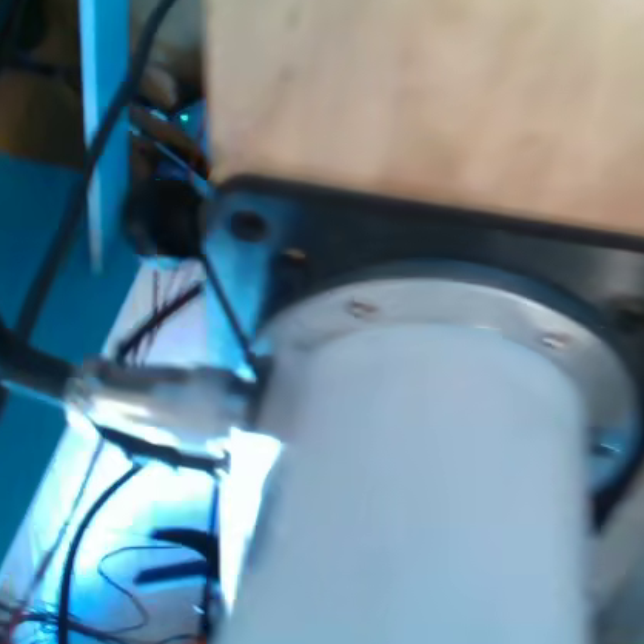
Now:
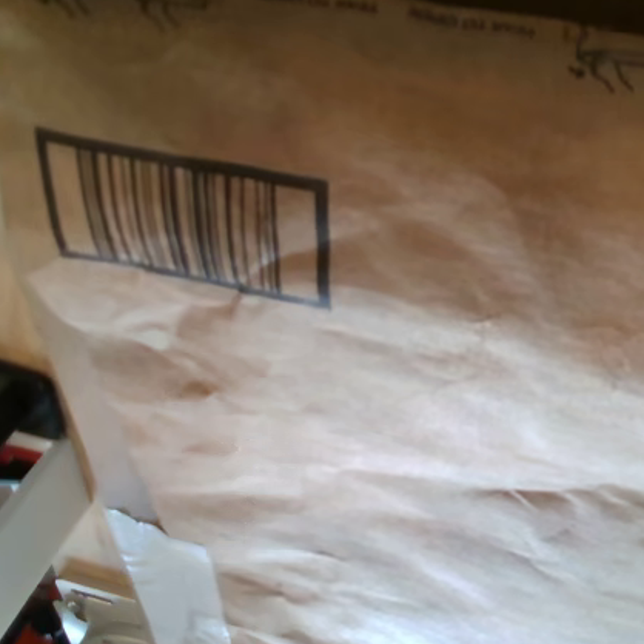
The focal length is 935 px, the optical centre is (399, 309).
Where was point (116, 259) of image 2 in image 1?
out of view
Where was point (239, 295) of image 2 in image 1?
out of view
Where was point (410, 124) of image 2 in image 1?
out of view
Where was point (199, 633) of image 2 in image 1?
out of view
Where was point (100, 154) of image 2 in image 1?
out of view
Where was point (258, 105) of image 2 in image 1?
out of view
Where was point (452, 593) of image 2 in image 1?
out of view
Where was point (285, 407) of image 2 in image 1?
out of view
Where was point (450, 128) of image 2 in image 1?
out of view
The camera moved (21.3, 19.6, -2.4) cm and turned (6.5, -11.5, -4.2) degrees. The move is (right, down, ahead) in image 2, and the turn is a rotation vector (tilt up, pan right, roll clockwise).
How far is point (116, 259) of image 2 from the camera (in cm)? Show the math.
In image 1: out of view, so can't triangulate
Depth by eye ~ 24.4 cm
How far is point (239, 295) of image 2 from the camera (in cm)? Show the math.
In image 1: out of view, so can't triangulate
Depth by eye ~ 24.1 cm
